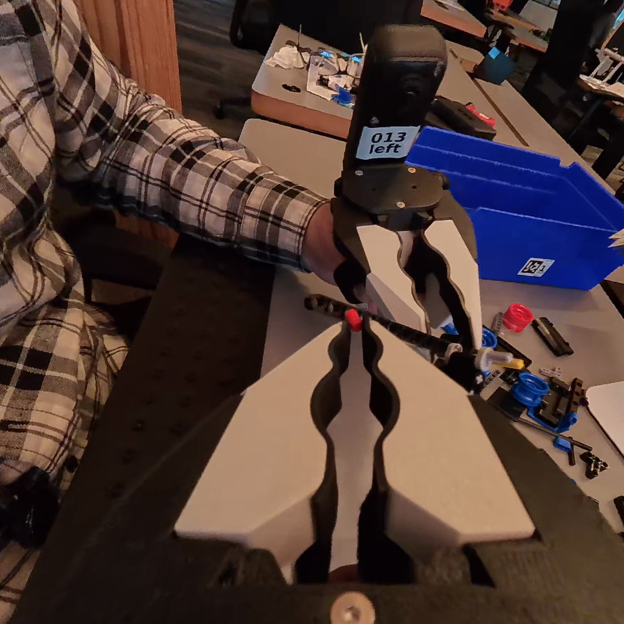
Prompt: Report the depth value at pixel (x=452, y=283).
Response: 21.9 centimeters.

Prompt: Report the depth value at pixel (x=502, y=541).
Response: 5.5 centimeters.

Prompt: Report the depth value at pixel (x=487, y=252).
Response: 45.3 centimeters.

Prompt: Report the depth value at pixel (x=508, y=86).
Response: 127.5 centimeters.

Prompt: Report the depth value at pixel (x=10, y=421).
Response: 19.1 centimeters.

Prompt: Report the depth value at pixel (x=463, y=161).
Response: 57.5 centimeters.

